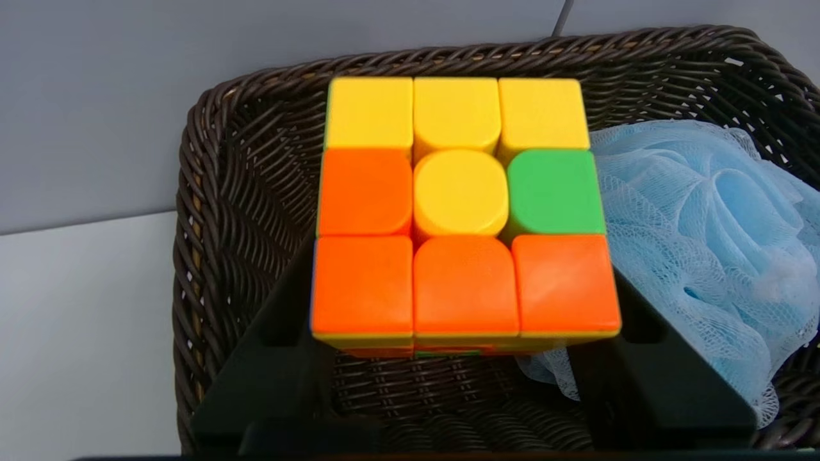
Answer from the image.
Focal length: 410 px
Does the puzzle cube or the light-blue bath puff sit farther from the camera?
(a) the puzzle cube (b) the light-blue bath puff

b

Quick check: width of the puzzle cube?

1.9 cm

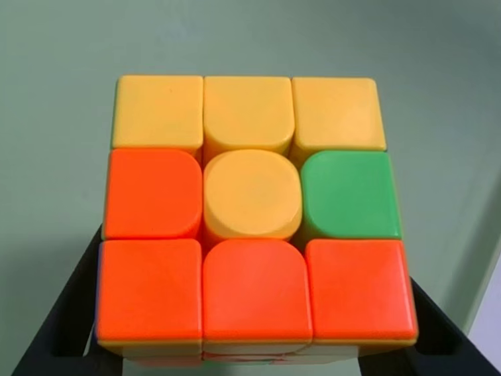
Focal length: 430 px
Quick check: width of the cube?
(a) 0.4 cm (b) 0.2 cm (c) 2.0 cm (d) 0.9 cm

c

